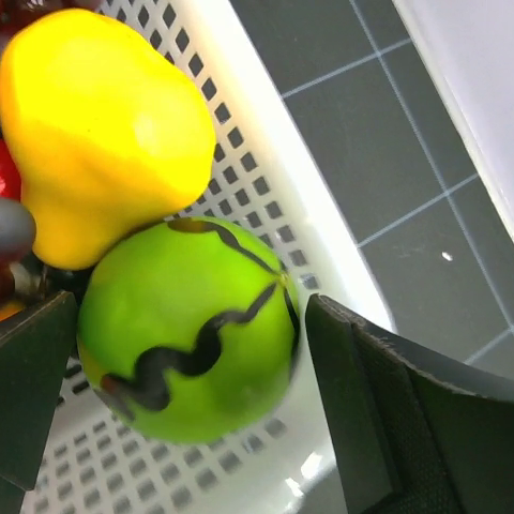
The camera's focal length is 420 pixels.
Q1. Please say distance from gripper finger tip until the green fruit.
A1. 1.2 inches

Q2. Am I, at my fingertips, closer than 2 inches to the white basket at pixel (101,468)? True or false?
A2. False

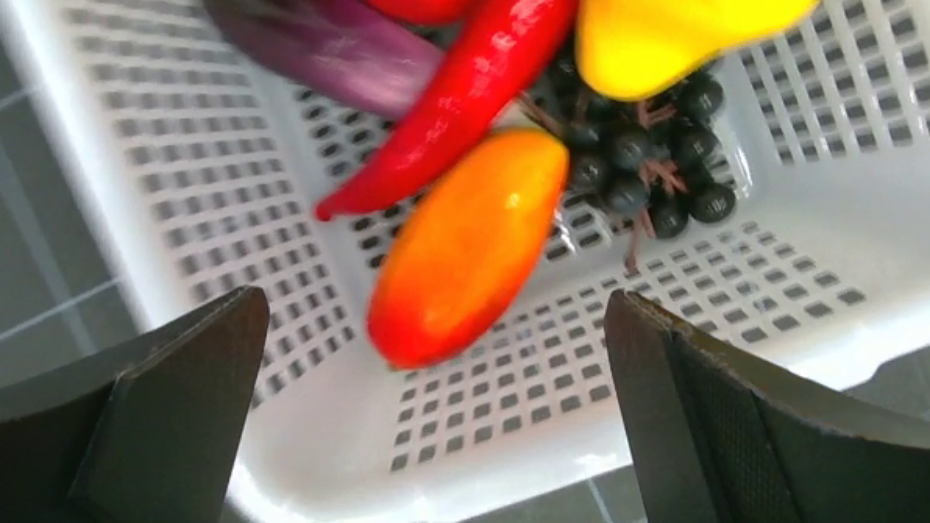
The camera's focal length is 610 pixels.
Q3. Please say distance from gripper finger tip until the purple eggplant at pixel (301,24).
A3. 5.8 inches

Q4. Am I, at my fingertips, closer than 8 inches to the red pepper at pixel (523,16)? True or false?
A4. True

